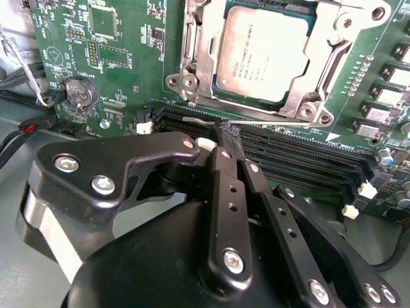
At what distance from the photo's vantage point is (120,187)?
7.5 cm

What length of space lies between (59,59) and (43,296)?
0.468 ft

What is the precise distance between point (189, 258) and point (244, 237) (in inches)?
0.68

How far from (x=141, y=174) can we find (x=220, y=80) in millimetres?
74

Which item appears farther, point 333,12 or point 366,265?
point 333,12

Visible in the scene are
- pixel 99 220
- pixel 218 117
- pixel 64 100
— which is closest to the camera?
pixel 99 220

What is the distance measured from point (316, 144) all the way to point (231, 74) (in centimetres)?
6.9

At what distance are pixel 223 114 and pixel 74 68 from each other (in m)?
0.11

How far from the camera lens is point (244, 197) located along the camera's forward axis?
0.09 meters

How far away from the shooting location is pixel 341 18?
11.2 cm

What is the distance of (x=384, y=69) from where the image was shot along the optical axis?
12.5 centimetres

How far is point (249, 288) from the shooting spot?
0.07 meters

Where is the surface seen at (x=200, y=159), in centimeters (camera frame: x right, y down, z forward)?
(-0.2, 0.3, 11.8)

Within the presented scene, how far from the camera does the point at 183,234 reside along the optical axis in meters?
0.07

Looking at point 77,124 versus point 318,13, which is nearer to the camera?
point 318,13

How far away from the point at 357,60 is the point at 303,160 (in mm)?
66

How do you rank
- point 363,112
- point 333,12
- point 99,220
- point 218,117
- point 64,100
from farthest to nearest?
point 64,100
point 218,117
point 363,112
point 333,12
point 99,220

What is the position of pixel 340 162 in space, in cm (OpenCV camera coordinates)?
(8.7, 0.6, 16.1)

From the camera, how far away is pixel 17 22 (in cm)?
17.8

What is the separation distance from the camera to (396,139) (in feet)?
0.47

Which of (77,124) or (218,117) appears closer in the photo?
(218,117)

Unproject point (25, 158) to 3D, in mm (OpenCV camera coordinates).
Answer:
(-128, 4, 180)

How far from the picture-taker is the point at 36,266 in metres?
0.13
